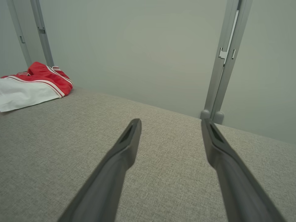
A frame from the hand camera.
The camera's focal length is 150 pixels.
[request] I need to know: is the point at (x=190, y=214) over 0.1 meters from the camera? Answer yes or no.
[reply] Yes.
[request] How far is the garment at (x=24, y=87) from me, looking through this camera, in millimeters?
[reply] 349 millimeters.
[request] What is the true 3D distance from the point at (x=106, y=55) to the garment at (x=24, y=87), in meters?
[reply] 0.382 meters.
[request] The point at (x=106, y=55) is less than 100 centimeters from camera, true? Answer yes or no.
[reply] Yes.
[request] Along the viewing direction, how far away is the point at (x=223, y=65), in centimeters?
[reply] 49.1 centimeters.
